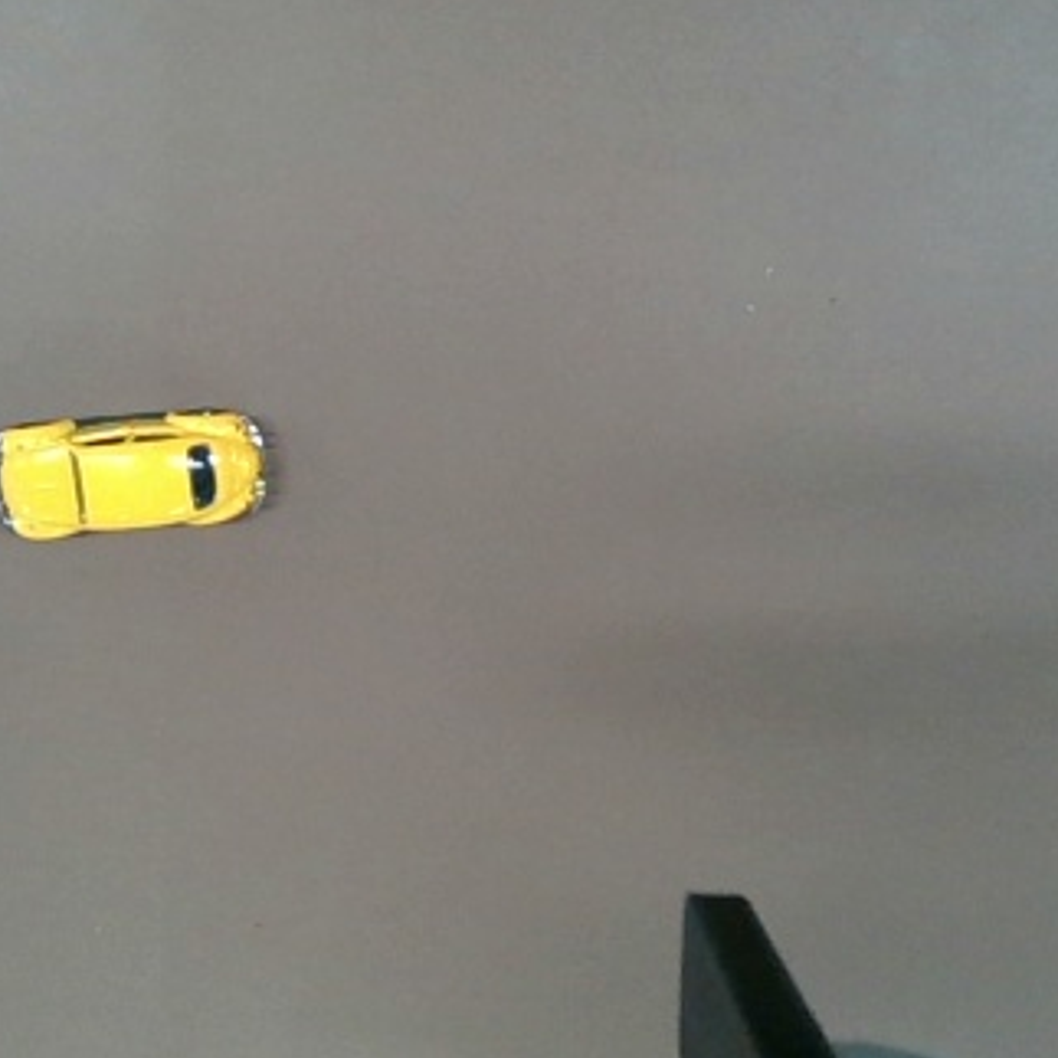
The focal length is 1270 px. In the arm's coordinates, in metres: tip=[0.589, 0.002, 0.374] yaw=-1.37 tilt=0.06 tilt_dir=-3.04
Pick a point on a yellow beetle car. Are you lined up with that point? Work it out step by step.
Yellow beetle car: at (158, 470)
Going straight down, the gripper lands at: (374, 446)
Gap right in the picture ≈ -0.084 m
Gap up in the picture ≈ -0.002 m
Picture right, in the arm's axes = (cos(yaw), sin(yaw)) = (cos(-1.37), sin(-1.37)) = (0.199, -0.980)
Picture up, in the arm's axes = (-sin(yaw), cos(yaw)) = (0.980, 0.199)
Move = gap right × picture right + gap up × picture up = -0.084 × (0.199, -0.980) + (-0.002) × (0.980, 0.199) = (-0.019, 0.082) m
Goal = tip + move = (0.589, 0.002) + (-0.019, 0.082) = (0.570, 0.084) m
Distance to move = √((-0.019)² + 0.082²) = 0.084 m
Lined up (within 0.02 m)? 0.084 ≥ 0.02, so no
